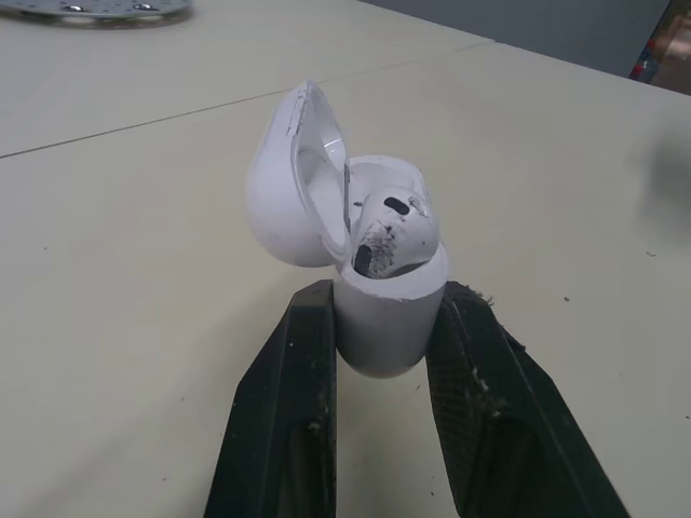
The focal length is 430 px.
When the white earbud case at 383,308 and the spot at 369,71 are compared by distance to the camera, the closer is the white earbud case at 383,308.
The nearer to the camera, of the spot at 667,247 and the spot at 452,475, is the spot at 452,475.
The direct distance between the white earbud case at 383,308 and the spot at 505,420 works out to 1.0 in.
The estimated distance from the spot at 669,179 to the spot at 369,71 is 10.1 in.
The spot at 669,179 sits 11.8 in from the camera.
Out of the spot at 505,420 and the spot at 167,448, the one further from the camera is the spot at 167,448.
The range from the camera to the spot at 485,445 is 2.5 in.
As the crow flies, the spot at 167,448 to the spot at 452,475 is 2.9 in.
